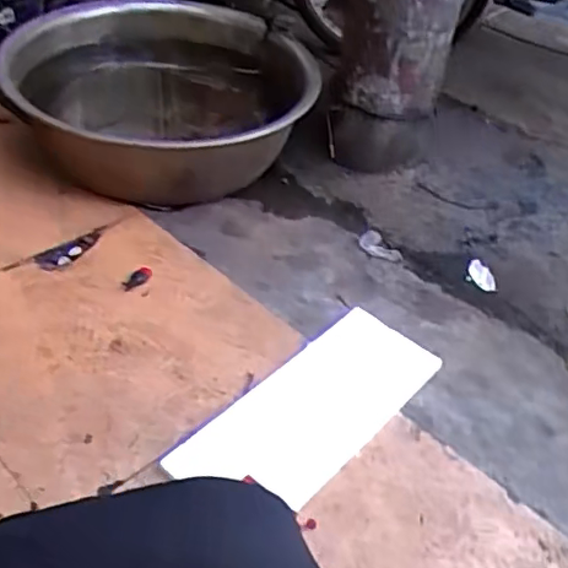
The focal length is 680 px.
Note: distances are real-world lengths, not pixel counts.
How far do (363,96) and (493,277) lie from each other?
49.1cm

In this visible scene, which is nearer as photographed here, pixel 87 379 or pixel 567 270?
pixel 87 379

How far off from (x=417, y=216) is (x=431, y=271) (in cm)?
23.2

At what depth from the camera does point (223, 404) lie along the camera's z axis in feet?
3.422

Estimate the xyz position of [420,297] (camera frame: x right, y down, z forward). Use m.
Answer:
(0.263, 0.026, 1.327)

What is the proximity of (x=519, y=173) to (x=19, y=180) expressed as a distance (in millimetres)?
1161

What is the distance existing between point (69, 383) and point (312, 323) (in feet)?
1.369

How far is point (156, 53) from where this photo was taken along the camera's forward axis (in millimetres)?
1760

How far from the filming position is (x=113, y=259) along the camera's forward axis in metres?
1.272

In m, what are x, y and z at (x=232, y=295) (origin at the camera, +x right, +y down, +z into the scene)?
(-0.093, 0.020, 1.230)

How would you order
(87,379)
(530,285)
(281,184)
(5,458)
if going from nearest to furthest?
(5,458) < (87,379) < (530,285) < (281,184)

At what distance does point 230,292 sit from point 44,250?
1.172ft

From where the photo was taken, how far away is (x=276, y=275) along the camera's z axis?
4.276 feet

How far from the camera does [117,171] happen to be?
1.515m

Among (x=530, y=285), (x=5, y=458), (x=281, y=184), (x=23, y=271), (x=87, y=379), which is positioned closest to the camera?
(x=5, y=458)

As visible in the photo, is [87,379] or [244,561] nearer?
[244,561]

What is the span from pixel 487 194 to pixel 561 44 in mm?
992

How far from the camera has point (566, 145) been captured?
1.748m

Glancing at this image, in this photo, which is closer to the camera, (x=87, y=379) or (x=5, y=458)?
(x=5, y=458)

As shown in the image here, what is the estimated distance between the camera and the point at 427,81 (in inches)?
60.04

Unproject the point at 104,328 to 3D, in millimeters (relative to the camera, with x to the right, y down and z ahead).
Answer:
(-294, 72, 1123)

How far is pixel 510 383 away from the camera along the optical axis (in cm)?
115.3

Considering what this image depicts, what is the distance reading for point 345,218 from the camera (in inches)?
59.36
